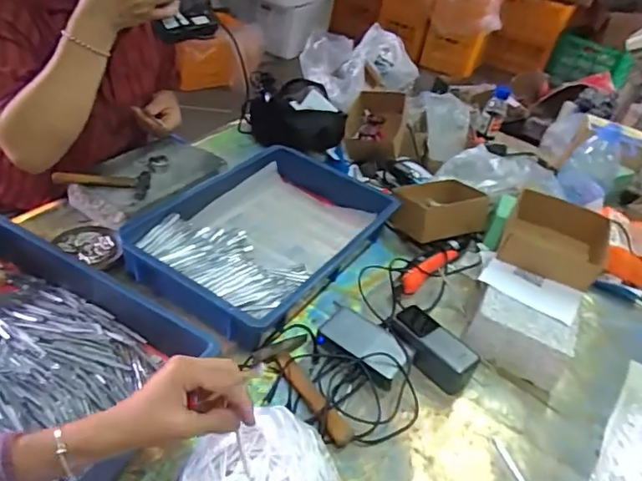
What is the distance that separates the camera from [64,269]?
2.445 ft

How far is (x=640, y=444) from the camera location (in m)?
0.699

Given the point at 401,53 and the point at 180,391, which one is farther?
the point at 401,53

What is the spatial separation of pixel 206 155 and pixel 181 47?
4.345 ft

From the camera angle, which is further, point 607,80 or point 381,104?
point 607,80

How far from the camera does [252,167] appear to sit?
1.024 meters

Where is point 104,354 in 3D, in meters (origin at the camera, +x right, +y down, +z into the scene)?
(-0.273, 0.144, 0.680)

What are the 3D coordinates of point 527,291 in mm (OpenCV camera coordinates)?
(318, 78, 829)

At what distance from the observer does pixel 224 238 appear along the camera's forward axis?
0.885 metres

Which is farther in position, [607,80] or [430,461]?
[607,80]

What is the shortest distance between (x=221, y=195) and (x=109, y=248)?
0.208m

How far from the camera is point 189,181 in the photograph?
93.3 centimetres

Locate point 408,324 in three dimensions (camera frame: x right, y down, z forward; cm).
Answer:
(12.7, 12.2, 78.1)

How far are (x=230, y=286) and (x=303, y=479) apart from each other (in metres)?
0.323

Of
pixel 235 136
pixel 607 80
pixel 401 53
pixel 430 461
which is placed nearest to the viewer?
pixel 430 461

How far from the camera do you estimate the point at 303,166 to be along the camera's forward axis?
3.449 ft

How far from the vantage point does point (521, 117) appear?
223.7 centimetres

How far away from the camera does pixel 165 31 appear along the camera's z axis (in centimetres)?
76.7

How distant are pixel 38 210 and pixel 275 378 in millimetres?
518

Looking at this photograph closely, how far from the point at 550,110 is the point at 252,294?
1.957m

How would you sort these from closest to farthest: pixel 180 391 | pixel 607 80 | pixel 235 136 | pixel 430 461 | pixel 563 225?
1. pixel 180 391
2. pixel 430 461
3. pixel 563 225
4. pixel 235 136
5. pixel 607 80

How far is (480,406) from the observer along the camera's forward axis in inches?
29.05

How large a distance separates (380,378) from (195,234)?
0.363 metres
